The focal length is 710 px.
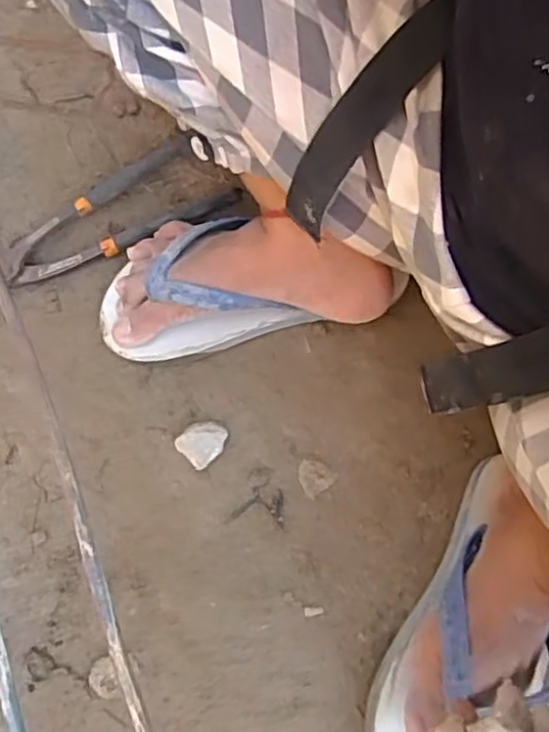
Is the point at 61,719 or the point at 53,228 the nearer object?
the point at 61,719

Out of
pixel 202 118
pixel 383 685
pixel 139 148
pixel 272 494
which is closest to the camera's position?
pixel 202 118

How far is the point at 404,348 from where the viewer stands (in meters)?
0.58

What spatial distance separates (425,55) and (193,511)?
353mm

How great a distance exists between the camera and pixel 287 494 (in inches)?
21.51

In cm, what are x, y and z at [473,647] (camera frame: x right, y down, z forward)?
(12.6, 17.8, 46.3)

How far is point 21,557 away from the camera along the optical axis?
20.60 inches

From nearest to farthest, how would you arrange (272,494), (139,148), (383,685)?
(383,685) → (272,494) → (139,148)

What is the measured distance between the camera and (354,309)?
545 millimetres

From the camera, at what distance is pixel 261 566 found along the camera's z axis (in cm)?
53.0

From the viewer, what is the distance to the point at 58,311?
577 millimetres

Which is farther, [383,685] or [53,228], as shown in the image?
[53,228]

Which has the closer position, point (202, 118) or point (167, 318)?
point (202, 118)

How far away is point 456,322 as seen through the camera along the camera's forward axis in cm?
37.0

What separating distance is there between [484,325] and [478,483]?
0.22 m

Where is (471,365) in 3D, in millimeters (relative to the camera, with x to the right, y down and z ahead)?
(103, -1, 378)

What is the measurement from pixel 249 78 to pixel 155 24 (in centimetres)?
6.4

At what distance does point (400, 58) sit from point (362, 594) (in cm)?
37.0

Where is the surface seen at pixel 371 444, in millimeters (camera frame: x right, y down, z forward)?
(75, 61, 562)

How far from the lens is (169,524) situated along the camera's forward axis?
21.21 inches

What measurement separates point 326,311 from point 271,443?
0.364 feet

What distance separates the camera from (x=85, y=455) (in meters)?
0.55

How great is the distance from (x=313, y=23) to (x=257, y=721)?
17.67 inches
